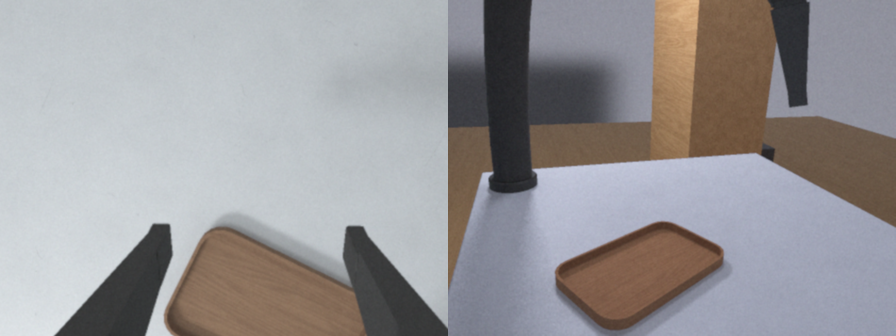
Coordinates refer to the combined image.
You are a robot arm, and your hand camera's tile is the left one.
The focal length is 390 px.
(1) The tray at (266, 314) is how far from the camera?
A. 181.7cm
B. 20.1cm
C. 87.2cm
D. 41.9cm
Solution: D
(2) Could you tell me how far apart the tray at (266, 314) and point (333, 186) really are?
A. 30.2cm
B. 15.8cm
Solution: B
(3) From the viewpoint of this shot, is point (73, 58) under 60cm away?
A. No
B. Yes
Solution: B
